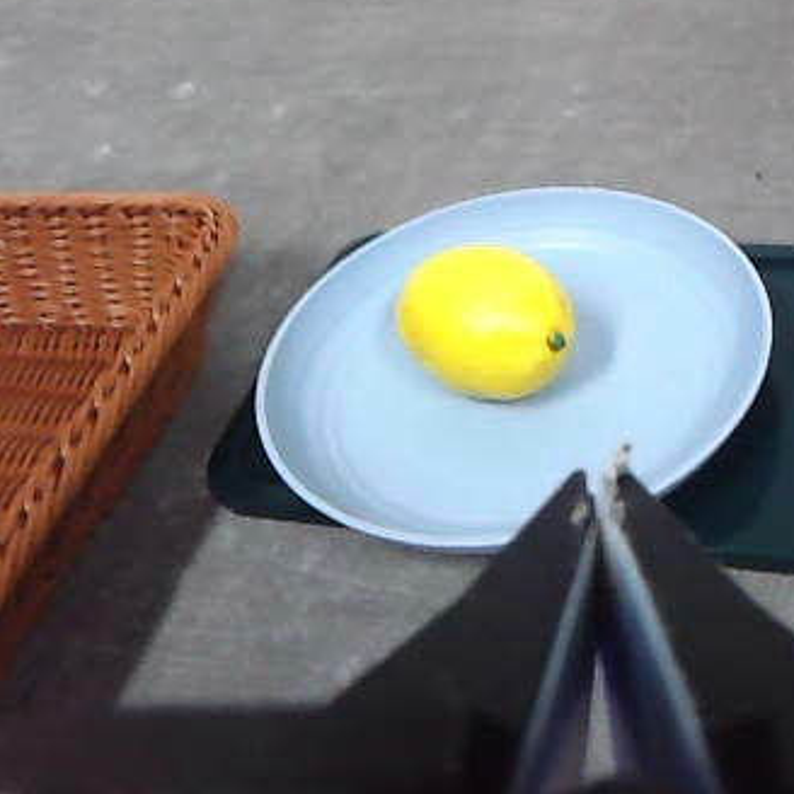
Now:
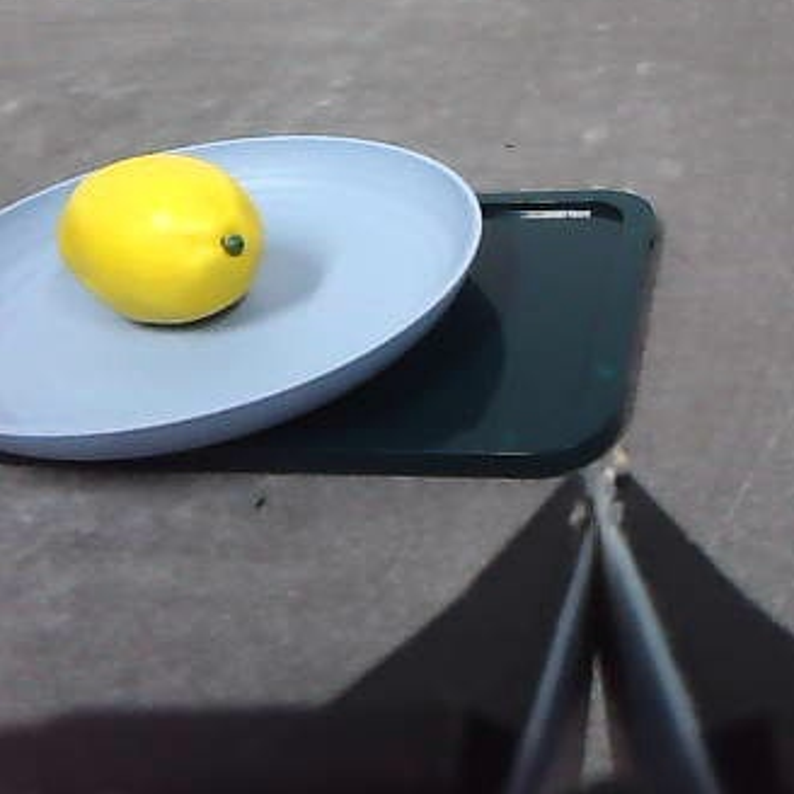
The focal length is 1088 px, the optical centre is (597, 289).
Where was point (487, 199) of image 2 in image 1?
[755, 253]
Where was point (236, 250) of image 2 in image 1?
[558, 347]
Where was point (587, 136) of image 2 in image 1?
out of view
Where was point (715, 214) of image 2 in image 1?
out of view
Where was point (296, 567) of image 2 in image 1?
hidden
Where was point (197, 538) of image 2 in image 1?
hidden
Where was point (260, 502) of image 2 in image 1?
hidden
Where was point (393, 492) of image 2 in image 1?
hidden
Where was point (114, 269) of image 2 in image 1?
[455, 362]
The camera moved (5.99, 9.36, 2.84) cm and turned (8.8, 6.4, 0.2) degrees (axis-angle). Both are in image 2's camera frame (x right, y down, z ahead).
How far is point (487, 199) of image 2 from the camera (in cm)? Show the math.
Match in image 1: (755, 253)
Lens distortion: small
Corrected for the turn = (755, 253) rotated by (-8.8, -6.4, -0.2) degrees = (633, 420)
Parallax in y = 420 - 199 = 221 px
Pixels from centre = 420 - 289 = 131 px
Depth = (focal length × move down - pixels from centre × move ahead) / parallax = (1088 × 9.36 - 131 × 2.84) / 221 = (10183.68 - 372.04) / 221 = 9811.64 / 221 = 44.4 cm
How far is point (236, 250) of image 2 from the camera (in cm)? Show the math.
Match in image 1: (558, 347)
Lens distortion: small
Corrected for the turn = (558, 347) rotated by (-8.8, -6.4, -0.2) degrees = (434, 519)
Parallax in y = 519 - 250 = 269 px
Pixels from centre = 519 - 289 = 230 px
Depth = (focal length × move down - pixels from centre × move ahead) / parallax = (1088 × 9.36 - 230 × 2.84) / 269 = (10183.68 - 653.2) / 269 = 9530.48 / 269 = 35.4 cm
